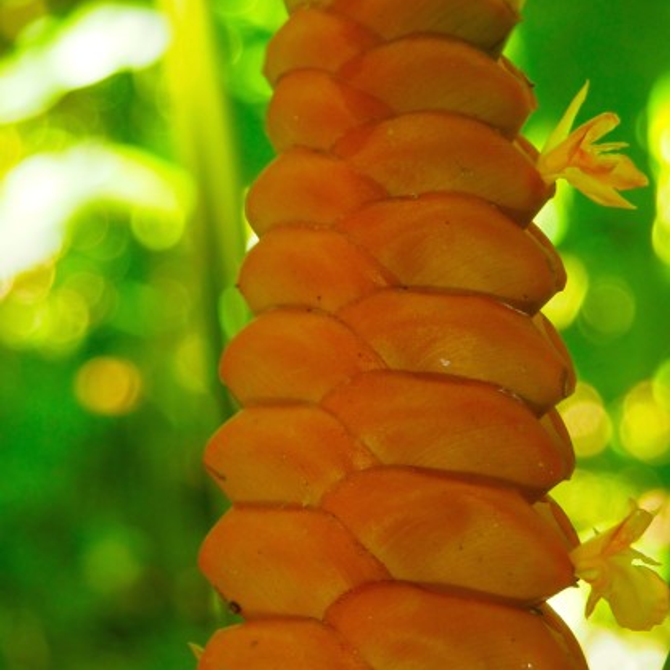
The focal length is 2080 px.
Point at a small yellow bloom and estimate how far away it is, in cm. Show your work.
Pixel: (624, 574)
Edges: (607, 530), (645, 630)
Size in pixels = √((645 - 607)² + (630 - 530)²) = 107 px
Physical size ≈ 1.8 cm
Depth = focal length · physical size / size in pixels = 2080 · 1.8 / 107 = 35.0 cm
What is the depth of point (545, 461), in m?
0.338
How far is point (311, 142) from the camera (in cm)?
35.6
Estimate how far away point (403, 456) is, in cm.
33.4
